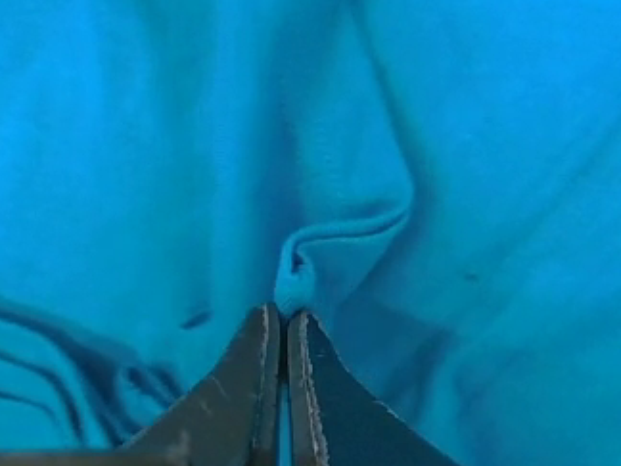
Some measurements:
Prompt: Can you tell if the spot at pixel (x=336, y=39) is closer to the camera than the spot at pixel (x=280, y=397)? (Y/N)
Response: N

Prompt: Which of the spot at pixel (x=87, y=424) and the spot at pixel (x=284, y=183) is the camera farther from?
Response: the spot at pixel (x=87, y=424)

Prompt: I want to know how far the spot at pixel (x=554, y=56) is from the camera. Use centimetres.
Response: 14.8 centimeters

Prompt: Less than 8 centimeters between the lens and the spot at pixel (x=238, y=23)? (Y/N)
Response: N

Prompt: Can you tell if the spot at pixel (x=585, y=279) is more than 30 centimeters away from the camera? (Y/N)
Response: N

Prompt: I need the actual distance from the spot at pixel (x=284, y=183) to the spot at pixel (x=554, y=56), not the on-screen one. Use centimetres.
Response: 5.9 centimeters

